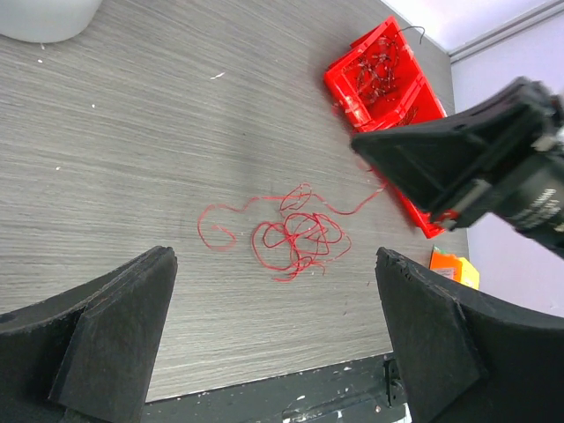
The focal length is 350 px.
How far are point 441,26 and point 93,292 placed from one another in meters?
1.00

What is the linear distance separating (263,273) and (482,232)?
2.125ft

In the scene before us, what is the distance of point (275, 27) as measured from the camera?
1.691 feet

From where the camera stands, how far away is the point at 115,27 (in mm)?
365

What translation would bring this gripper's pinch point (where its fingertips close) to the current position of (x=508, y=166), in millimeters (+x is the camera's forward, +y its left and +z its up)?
(68, -146, 48)

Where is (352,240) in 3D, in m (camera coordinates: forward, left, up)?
(0.555, -0.112, -0.043)

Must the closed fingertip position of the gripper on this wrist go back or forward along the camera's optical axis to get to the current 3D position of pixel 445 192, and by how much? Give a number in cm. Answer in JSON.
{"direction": "forward", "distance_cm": 9.6}

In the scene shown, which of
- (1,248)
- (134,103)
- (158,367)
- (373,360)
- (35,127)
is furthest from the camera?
(373,360)

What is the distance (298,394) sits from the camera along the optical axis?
1.457ft

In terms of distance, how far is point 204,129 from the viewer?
0.41 metres

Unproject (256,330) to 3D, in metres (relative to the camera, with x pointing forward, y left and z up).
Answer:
(0.419, 0.033, -0.142)

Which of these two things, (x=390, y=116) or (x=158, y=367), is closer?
(x=158, y=367)

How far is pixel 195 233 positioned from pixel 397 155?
23.5 cm

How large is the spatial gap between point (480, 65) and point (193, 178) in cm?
87.1

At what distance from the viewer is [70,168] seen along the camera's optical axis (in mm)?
319

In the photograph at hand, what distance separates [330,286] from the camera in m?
0.51

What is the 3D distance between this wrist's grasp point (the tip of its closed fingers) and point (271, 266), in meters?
0.30

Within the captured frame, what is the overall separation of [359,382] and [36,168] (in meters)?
0.49

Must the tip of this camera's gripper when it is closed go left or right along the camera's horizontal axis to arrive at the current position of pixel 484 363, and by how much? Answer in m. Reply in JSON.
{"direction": "right", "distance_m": 0.046}

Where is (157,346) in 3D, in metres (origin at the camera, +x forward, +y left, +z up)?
(0.128, 0.047, -0.050)

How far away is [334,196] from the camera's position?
54.2 cm

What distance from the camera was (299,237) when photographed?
483 millimetres

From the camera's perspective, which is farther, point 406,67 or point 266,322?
point 406,67

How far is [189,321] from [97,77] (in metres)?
0.27

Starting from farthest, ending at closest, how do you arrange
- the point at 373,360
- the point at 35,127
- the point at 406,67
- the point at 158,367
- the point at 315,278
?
the point at 406,67
the point at 373,360
the point at 315,278
the point at 158,367
the point at 35,127

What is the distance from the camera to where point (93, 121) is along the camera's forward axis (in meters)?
0.34

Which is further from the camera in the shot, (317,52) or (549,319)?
(317,52)
